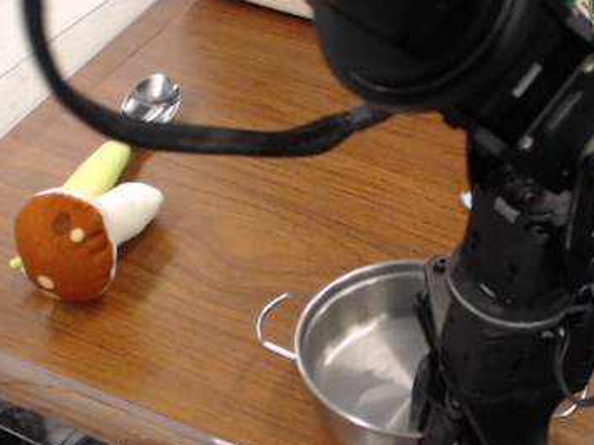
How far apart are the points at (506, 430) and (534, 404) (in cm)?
1.5
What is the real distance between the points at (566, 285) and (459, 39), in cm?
11.9
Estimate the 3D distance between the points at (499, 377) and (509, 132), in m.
0.116
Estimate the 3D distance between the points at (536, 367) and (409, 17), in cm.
17.0
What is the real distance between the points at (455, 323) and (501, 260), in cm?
4.5
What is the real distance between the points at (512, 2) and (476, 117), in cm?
4.2
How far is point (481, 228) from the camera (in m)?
0.297
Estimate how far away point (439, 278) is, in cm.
37.0
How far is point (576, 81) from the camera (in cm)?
23.0
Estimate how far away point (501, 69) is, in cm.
22.0
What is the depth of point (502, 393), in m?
0.335
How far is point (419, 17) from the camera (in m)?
0.186
